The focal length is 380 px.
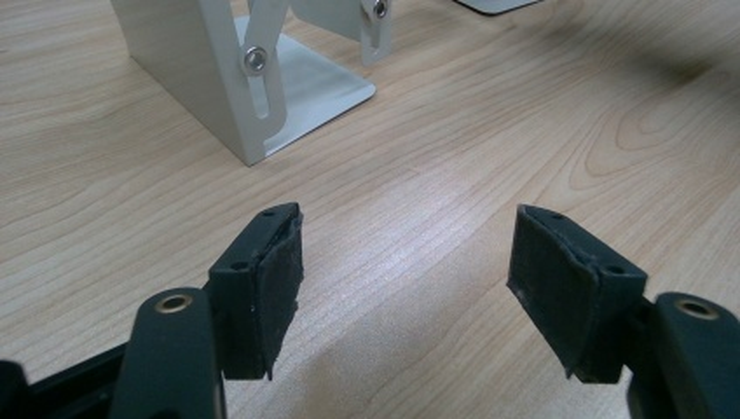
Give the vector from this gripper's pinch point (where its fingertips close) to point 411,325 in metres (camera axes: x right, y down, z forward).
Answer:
(0.004, 0.031, 0.012)

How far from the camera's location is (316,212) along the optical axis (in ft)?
0.513

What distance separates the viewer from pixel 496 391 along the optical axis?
113 mm

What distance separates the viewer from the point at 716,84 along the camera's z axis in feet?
0.757

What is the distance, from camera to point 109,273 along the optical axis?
5.32 inches

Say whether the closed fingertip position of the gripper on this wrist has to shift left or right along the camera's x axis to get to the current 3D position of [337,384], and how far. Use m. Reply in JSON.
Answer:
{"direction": "left", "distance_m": 0.019}

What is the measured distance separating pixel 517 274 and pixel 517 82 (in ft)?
0.547

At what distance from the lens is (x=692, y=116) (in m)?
0.208

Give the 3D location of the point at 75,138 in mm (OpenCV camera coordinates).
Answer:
(-142, -34, 181)

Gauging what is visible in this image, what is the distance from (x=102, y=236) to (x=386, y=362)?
11.8cm

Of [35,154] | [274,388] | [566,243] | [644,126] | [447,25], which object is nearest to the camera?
[566,243]

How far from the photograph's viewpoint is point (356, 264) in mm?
141

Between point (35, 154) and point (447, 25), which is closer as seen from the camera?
point (35, 154)

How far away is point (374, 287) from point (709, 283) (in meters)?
0.124

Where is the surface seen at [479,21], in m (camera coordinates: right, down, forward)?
(0.080, -0.139, 0.277)

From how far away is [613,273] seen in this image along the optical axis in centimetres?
6.7

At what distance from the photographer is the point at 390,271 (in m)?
0.139

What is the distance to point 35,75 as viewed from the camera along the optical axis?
0.215 m

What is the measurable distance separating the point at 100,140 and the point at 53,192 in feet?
0.113

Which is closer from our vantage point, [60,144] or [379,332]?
[379,332]

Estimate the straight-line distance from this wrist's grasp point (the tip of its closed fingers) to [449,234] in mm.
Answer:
43

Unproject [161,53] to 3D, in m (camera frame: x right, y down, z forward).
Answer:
(-0.097, -0.073, 0.175)

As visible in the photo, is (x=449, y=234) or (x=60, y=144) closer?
(x=449, y=234)

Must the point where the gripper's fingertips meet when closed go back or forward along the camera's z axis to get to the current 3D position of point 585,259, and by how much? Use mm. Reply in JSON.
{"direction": "back", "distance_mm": 43}

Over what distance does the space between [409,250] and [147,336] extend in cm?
10.1

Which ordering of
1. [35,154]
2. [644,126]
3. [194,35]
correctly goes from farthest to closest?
[644,126] > [35,154] > [194,35]

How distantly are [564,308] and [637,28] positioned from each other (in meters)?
0.300
